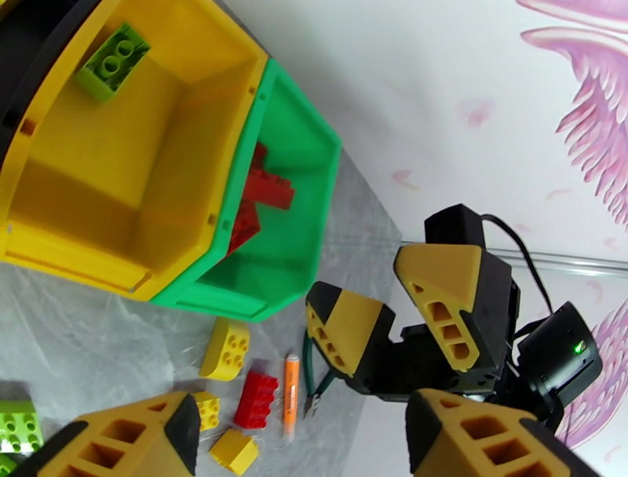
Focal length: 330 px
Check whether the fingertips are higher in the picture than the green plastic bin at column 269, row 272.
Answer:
No.
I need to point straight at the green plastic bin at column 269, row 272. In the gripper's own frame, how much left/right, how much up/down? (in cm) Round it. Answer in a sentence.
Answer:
It's 3 centimetres left and 7 centimetres down in the gripper's frame.
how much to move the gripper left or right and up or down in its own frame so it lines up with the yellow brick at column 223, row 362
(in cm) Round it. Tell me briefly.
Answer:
Go 7 centimetres left and 13 centimetres down.
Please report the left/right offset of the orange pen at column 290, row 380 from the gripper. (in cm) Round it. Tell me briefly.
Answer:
About 2 centimetres left, I think.
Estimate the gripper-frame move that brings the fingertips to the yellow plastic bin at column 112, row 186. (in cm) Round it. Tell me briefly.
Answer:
Go 13 centimetres left, 3 centimetres up and 13 centimetres forward.
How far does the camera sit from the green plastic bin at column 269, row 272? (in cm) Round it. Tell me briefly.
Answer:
Somewhere near 29 centimetres.
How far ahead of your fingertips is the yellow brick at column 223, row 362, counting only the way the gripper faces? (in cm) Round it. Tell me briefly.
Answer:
Estimated 14 centimetres.
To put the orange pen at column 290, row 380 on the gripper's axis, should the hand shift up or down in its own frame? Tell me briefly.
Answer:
Move down.
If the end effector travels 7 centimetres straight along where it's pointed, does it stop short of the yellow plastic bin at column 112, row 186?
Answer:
yes
